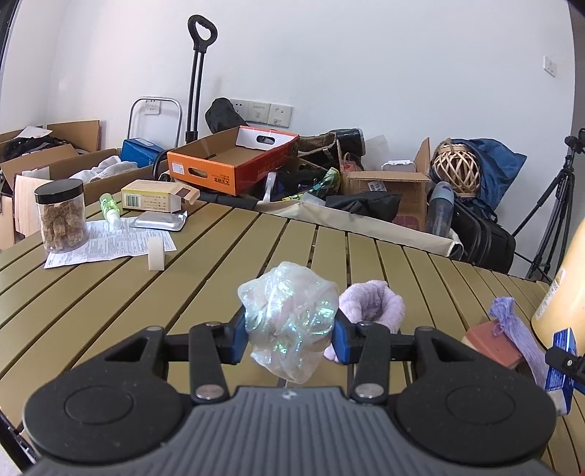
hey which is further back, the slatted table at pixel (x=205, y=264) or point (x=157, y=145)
point (x=157, y=145)

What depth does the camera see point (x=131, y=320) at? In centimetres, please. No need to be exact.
24

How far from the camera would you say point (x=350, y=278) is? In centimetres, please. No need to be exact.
40

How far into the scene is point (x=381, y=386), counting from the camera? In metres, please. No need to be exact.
0.06

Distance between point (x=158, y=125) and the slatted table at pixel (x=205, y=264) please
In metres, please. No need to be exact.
1.03

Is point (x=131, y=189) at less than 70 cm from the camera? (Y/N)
Y

